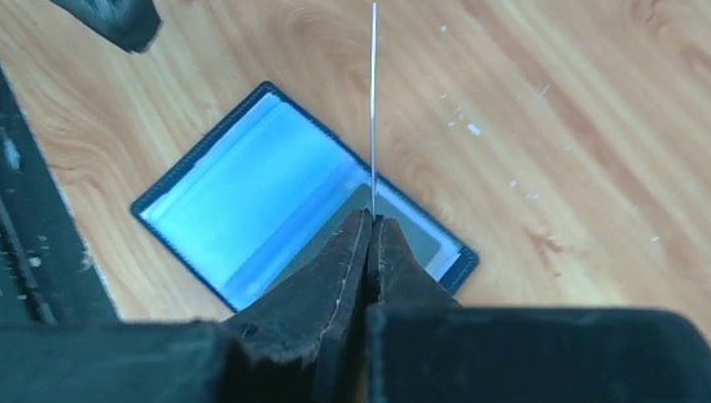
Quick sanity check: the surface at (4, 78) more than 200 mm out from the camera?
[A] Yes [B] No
[A] Yes
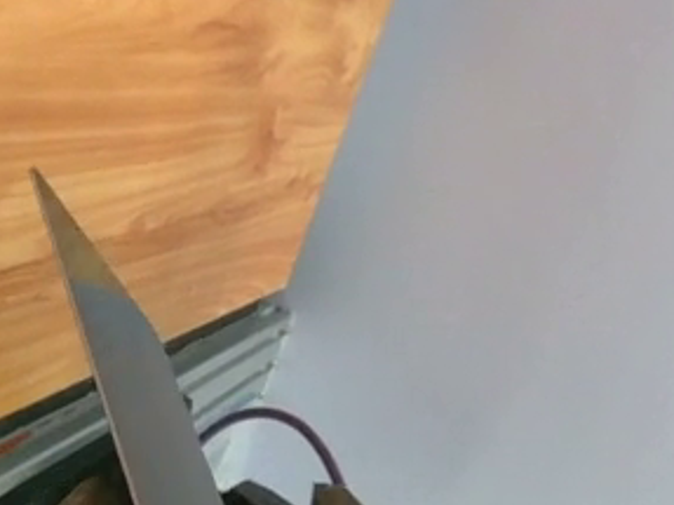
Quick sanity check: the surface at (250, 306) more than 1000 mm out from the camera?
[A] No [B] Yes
[A] No
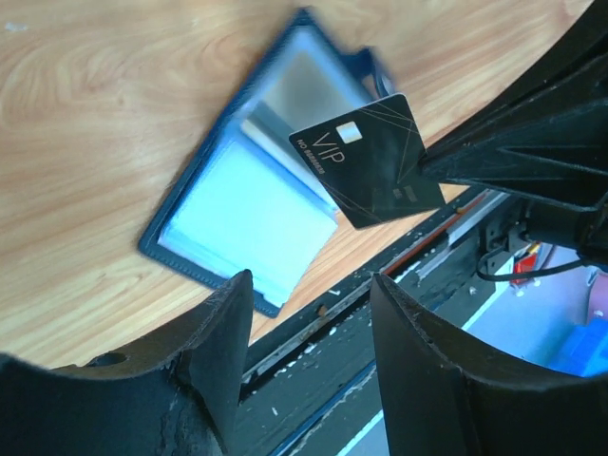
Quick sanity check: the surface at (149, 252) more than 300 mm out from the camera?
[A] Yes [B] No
[B] No
